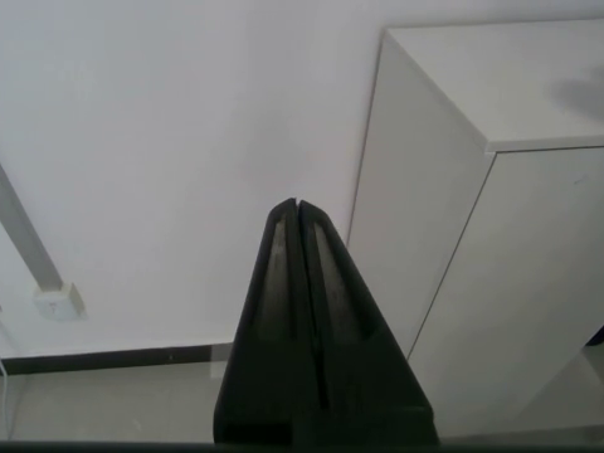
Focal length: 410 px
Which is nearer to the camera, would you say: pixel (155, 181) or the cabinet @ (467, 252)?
The cabinet @ (467, 252)
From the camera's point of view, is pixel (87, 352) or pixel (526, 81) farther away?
Pixel (87, 352)
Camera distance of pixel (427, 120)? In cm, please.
Roughly 39.8 cm
